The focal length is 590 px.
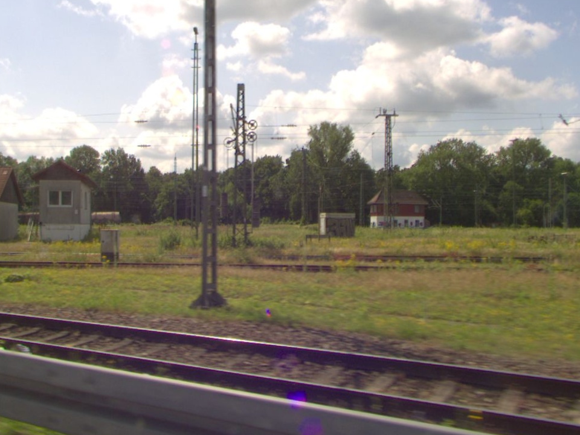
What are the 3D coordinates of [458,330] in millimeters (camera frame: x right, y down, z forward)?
(2552, 1650, 9409)

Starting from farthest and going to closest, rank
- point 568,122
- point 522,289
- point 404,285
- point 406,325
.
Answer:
point 568,122 → point 404,285 → point 522,289 → point 406,325

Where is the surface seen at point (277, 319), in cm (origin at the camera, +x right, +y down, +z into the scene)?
(-22, 155, 939)

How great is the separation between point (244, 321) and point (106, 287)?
214 inches

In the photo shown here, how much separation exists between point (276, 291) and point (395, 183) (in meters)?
50.8

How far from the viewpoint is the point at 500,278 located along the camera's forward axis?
618 inches

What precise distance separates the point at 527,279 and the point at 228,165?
20669 millimetres

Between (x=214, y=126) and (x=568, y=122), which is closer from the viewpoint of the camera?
(x=214, y=126)

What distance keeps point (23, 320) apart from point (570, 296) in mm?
10316

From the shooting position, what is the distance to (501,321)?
33.8 feet

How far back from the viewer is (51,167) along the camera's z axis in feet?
145

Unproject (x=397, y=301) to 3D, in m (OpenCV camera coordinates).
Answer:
(2.10, 1.61, 12.12)

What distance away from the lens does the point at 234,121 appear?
2997 centimetres

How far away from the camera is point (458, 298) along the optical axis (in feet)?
40.6

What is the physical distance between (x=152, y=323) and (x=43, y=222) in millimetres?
38877

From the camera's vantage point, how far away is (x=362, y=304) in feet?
38.6

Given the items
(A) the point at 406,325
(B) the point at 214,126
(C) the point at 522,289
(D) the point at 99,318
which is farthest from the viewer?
(C) the point at 522,289

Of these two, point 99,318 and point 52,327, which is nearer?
point 52,327

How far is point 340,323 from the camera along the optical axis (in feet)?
30.9

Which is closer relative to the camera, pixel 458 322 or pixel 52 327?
pixel 52 327

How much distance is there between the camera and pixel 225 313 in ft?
32.9

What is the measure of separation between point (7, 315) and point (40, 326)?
2.70 ft

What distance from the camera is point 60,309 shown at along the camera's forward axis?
34.9ft
